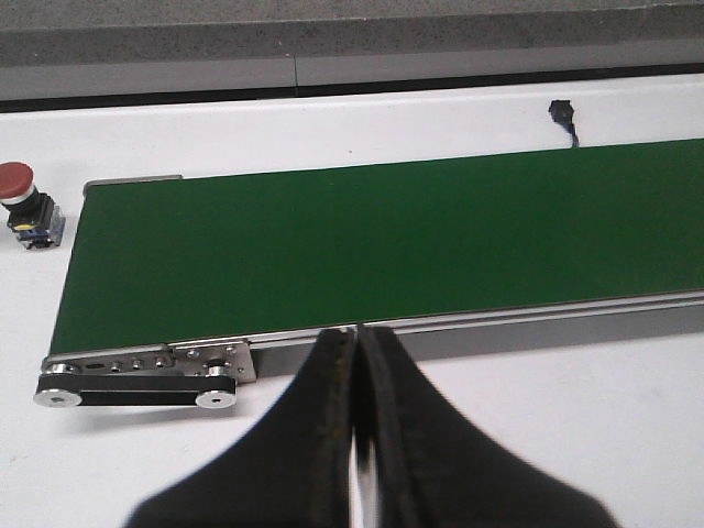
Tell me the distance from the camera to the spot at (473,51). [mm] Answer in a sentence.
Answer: The camera is separated from the spot at (473,51) by 587 mm.
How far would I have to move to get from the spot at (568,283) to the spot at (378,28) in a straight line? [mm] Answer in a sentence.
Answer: The straight-line distance between the spot at (568,283) and the spot at (378,28) is 319 mm.
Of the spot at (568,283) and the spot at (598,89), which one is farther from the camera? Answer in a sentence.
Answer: In this photo, of the spot at (598,89) and the spot at (568,283), the more distant one is the spot at (598,89).
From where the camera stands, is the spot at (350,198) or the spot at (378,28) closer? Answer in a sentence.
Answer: When the spot at (350,198) and the spot at (378,28) are compared by distance to the camera, the closer is the spot at (350,198).
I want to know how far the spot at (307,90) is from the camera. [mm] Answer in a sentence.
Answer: The spot at (307,90) lies at roughly 616 mm from the camera.
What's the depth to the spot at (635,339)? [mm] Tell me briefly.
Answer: The spot at (635,339) is at a depth of 440 mm.
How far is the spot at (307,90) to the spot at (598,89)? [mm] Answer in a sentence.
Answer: The direct distance between the spot at (307,90) and the spot at (598,89) works out to 337 mm.
